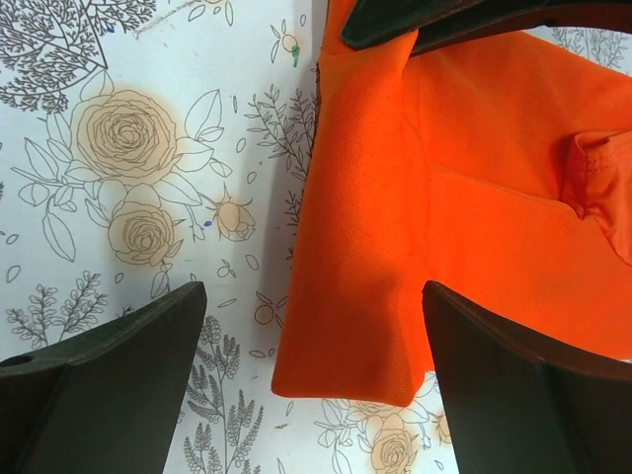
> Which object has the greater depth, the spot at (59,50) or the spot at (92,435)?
spot at (59,50)
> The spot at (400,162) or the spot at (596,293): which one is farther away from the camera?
spot at (596,293)
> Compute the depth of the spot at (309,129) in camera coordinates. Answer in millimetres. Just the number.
193
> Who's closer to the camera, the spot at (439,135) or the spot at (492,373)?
spot at (492,373)
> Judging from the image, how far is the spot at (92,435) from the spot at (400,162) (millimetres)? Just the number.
135
